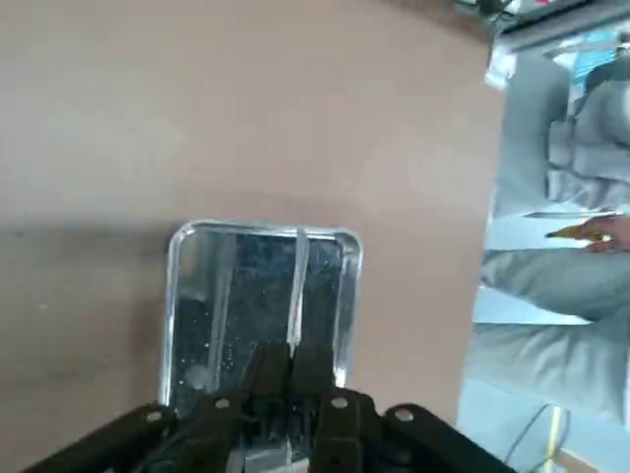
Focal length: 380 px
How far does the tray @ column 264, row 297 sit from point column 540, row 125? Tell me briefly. Estimated: 119.0 cm.
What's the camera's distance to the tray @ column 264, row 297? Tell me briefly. It's 39.9 cm away.
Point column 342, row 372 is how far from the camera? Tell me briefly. Approximately 45.2 cm.
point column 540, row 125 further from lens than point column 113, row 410 yep
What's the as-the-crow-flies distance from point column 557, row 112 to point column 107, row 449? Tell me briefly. Close to 150.3 cm.
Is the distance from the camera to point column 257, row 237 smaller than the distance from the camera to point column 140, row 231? nope
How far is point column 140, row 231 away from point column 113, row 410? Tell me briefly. About 16.3 cm apart.
